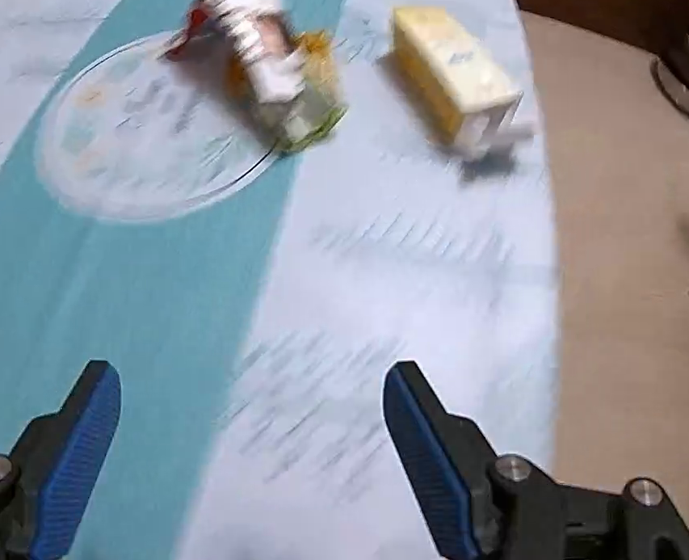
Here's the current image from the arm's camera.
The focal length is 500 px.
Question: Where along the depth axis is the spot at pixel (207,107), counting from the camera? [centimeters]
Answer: It's 33.2 cm away.

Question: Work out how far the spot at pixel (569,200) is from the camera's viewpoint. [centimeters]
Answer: I'd estimate 114.4 cm.

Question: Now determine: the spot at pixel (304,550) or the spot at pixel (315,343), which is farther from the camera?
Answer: Probably the spot at pixel (315,343).

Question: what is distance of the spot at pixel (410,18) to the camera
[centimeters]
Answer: Estimated at 33.4 cm.

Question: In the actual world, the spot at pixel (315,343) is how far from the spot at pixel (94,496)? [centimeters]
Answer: It's about 14.3 cm.

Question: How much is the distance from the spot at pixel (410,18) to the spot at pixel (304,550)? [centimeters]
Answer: About 35.2 cm apart.

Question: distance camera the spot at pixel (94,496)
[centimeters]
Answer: Looks like 21.2 cm.

